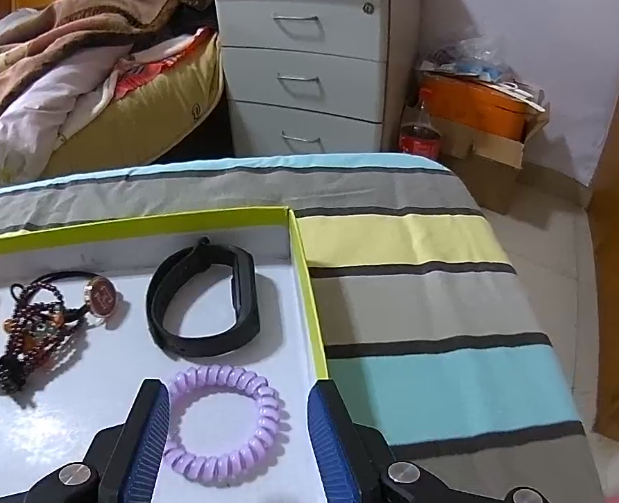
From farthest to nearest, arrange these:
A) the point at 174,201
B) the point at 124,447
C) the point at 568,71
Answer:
the point at 568,71
the point at 174,201
the point at 124,447

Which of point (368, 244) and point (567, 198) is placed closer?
point (368, 244)

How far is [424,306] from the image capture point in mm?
214

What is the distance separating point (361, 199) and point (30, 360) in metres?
0.218

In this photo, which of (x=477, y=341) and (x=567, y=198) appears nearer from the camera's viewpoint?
(x=477, y=341)

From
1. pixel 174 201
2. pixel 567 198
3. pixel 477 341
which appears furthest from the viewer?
pixel 567 198

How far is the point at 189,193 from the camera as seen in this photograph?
282 mm

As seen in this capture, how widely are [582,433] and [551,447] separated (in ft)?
0.072

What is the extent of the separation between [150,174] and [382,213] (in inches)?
6.68

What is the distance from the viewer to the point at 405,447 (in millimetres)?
158

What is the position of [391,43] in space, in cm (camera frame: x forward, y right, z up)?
(80.8, 18.5, 43.1)

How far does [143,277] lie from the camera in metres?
0.219

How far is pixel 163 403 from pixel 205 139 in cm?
100.3

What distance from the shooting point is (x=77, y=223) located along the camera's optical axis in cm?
26.3

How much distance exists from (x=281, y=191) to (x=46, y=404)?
195 millimetres

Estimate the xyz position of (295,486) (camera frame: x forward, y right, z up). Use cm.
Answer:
(14.3, -0.3, -8.8)

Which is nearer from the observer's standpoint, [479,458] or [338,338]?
[479,458]

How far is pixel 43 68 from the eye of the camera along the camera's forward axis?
62.7 cm

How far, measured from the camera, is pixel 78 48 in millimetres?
701

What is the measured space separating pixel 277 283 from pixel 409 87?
982mm

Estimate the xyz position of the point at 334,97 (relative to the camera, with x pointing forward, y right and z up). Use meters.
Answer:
(0.882, 0.063, 0.331)

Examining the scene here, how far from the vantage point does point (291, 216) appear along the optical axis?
0.212 metres

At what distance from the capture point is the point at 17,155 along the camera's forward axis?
0.526 meters
